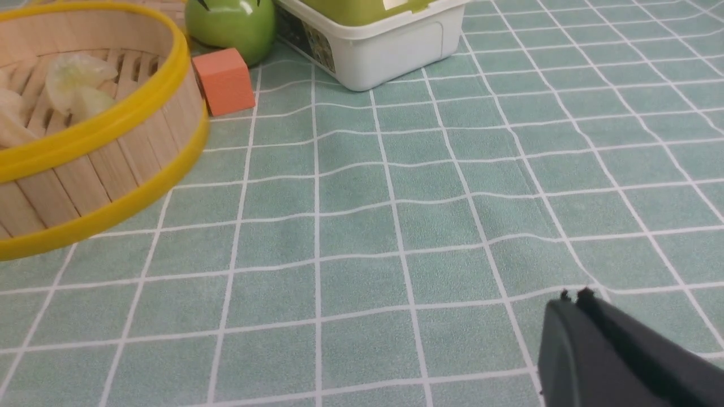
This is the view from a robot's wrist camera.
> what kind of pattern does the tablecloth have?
a grid of thin white lines
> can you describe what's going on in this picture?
a table is covered with a green cloth, and most of the cloth is empty. a round wooden basket with a yellow rim and some pale items inside sits on the left, with a small orange-red block, a shiny green rounded object and a white container with something green in it near the back. the dark tip of a gripper pokes in at the bottom right.
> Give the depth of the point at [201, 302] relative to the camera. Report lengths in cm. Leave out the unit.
27.3
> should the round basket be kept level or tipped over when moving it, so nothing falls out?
level
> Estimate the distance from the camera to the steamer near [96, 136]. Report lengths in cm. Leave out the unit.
28.5
